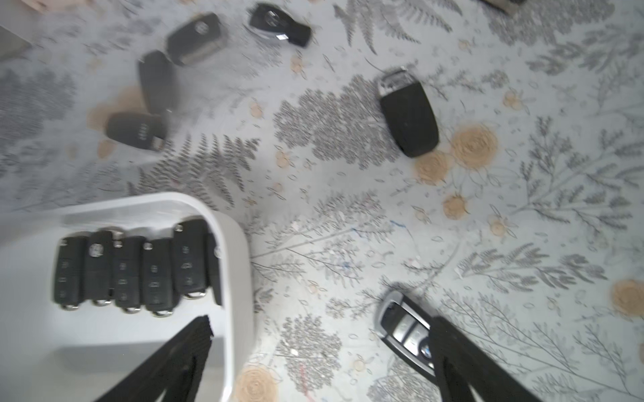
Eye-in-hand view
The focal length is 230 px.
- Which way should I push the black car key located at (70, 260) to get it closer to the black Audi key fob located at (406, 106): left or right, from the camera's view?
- right
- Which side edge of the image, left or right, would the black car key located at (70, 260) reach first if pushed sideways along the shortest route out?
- left
